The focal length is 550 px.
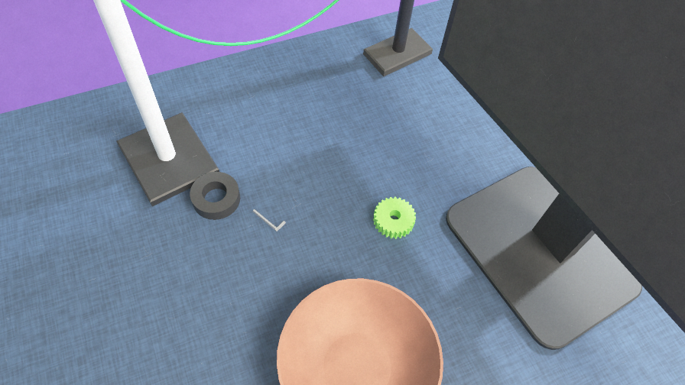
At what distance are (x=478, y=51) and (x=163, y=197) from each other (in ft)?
1.43

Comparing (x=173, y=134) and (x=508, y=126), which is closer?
(x=508, y=126)

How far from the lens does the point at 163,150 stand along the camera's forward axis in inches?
28.59

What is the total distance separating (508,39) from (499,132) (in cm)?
24.2

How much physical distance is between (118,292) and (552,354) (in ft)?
1.71

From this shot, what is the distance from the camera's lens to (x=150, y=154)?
0.75 meters

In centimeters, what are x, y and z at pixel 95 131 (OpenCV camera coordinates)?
(-35.0, -8.6, 78.5)

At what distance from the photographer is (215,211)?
706 millimetres

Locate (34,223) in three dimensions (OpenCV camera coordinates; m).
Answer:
(-0.393, 0.040, 0.707)

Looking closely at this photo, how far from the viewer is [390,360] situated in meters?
0.63

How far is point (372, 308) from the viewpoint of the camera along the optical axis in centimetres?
65.0

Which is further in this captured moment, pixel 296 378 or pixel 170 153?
pixel 170 153

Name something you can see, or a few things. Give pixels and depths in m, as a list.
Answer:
- gear [391,224]: 0.713 m
- monitor [589,143]: 0.557 m

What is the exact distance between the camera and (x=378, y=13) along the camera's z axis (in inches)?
84.73

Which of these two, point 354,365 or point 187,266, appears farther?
point 187,266

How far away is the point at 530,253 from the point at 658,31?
1.111 ft

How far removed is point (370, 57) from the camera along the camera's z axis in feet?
2.86

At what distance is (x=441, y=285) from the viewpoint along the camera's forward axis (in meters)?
0.69
